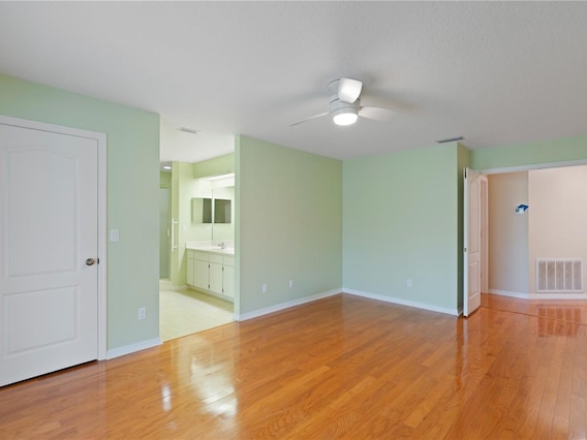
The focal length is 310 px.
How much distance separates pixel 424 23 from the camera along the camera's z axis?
1.75 meters

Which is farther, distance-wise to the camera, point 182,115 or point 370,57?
point 182,115

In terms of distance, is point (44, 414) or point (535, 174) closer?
point (44, 414)

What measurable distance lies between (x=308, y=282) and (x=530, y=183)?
437 centimetres

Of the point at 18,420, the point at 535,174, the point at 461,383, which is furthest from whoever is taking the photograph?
the point at 535,174

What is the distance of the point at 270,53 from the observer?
207 cm

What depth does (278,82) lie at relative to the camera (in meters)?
2.49

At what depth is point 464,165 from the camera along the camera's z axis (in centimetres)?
453

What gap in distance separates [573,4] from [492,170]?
3345 millimetres

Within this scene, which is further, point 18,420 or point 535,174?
point 535,174

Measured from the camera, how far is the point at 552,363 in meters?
2.89

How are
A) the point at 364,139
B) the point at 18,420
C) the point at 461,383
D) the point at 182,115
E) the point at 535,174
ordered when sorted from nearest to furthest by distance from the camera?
the point at 18,420 < the point at 461,383 < the point at 182,115 < the point at 364,139 < the point at 535,174

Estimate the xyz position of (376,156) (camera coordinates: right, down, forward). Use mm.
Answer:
(1426, -1090, 5229)

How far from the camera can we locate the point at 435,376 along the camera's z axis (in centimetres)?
265

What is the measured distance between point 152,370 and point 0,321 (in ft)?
4.02

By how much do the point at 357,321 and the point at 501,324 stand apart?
187 cm

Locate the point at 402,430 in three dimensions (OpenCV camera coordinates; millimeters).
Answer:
(706, 1363, 1975)

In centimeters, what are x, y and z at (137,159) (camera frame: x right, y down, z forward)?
(-162, -63, 318)

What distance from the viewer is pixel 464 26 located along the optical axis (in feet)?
5.81

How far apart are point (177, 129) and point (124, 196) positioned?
1.21 m

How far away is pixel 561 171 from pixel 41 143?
291 inches

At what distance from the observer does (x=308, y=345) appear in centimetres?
331

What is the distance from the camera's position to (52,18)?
1735mm
